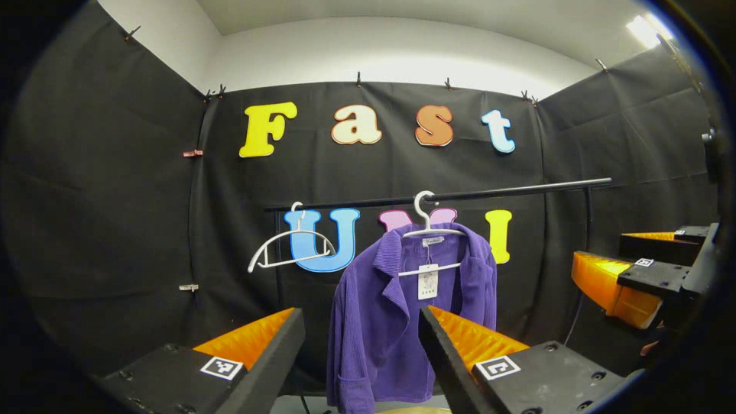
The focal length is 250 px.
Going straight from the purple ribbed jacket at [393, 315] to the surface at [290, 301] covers 726 millimeters.
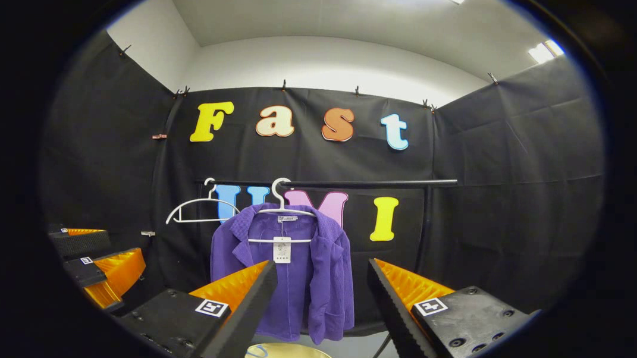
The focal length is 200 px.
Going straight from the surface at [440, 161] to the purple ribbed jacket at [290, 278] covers 1167 millimeters.
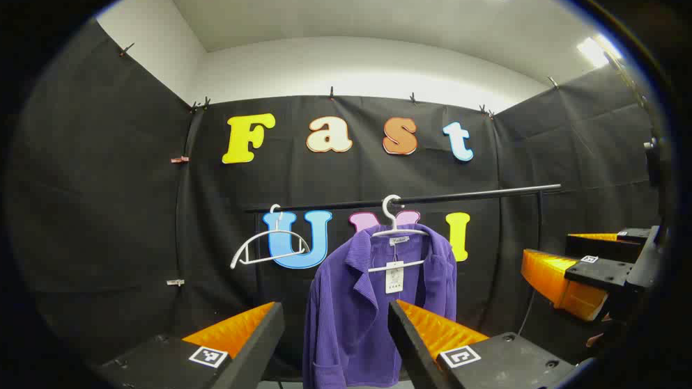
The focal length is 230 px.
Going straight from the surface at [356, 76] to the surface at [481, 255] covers 1617 millimeters.
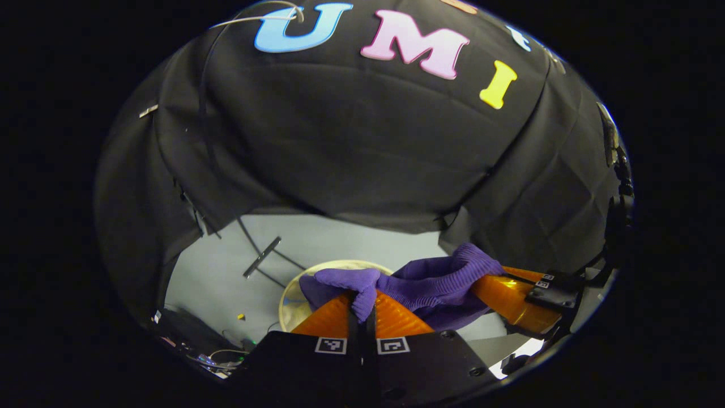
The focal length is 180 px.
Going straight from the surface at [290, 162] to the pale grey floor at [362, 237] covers 633 millimeters.
